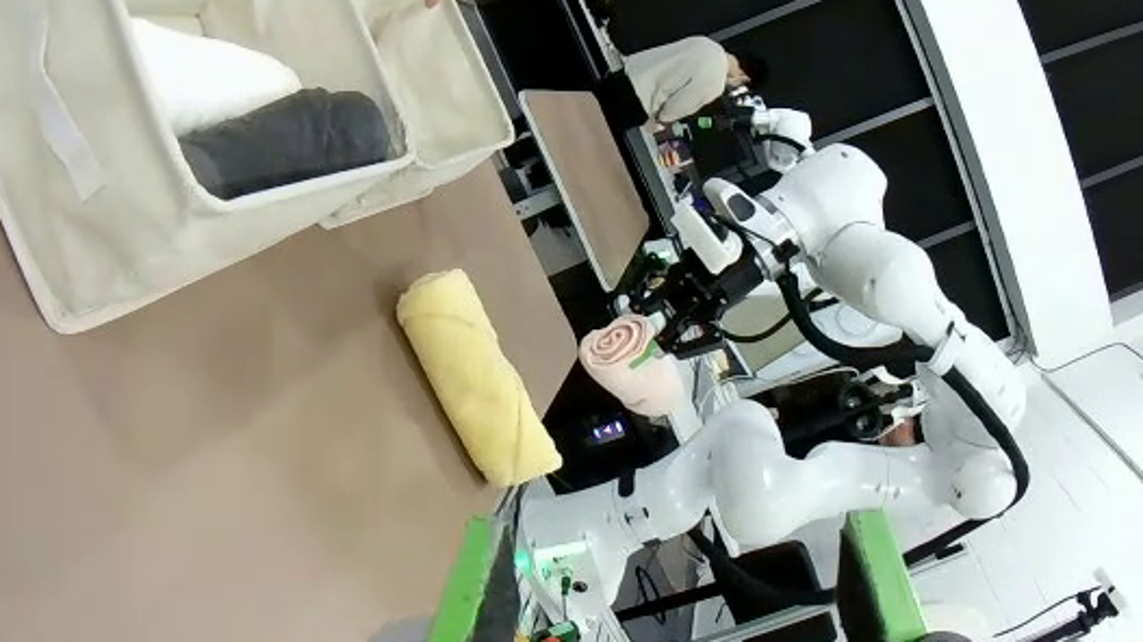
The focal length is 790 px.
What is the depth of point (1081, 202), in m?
4.006
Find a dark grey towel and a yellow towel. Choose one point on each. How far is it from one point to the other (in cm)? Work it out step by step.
Dark grey towel: pixel (311, 135), depth ≈ 46.2 cm
Yellow towel: pixel (484, 397), depth ≈ 71.5 cm
Difference across the image ≈ 19.7 cm
Depth difference = 71.5 − 46.2 = 25.3 cm
Straight-line distance = √(difference across the image² + depth difference²) = √(19.7² + 25.3²) = 32.1 cm
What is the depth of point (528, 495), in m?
1.128
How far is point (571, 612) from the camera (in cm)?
108.2
